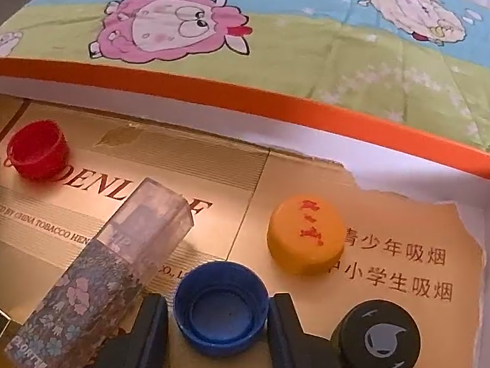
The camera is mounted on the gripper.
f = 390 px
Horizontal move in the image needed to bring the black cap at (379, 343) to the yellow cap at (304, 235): left.
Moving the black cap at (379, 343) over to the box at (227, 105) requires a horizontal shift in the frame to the left.
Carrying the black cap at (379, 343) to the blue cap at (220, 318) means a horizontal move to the left in the frame.
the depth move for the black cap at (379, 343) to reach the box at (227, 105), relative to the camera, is farther
